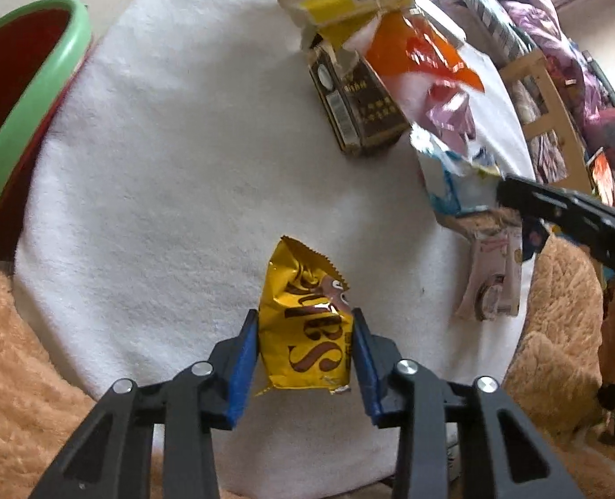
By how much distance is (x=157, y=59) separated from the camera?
4.95 inches

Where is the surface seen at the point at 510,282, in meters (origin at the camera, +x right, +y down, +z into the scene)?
(0.163, 0.026, 0.175)

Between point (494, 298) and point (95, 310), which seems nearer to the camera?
point (95, 310)

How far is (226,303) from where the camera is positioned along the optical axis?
0.416 ft

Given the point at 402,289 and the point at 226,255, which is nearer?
the point at 226,255

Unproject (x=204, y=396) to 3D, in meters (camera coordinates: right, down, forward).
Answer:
(-0.028, 0.040, 0.063)

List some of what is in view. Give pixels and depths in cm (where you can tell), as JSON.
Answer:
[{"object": "white towel", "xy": [183, 169], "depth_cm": 12.7}, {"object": "yellow candy wrapper", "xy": [306, 324], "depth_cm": 10.0}, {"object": "watermelon-patterned bowl", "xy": [18, 115]}]

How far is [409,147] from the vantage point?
18.9 centimetres

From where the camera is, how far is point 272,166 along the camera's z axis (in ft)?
0.478

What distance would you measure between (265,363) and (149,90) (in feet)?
0.531

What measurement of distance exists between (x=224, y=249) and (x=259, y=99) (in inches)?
3.73

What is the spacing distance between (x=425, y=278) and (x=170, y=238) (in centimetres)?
15.9

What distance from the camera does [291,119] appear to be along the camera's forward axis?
0.154 meters

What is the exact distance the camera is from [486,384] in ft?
0.190

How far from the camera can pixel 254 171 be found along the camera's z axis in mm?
141

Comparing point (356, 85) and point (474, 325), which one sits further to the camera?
point (474, 325)

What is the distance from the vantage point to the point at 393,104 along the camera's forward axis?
0.157m

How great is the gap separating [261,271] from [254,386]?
0.196ft
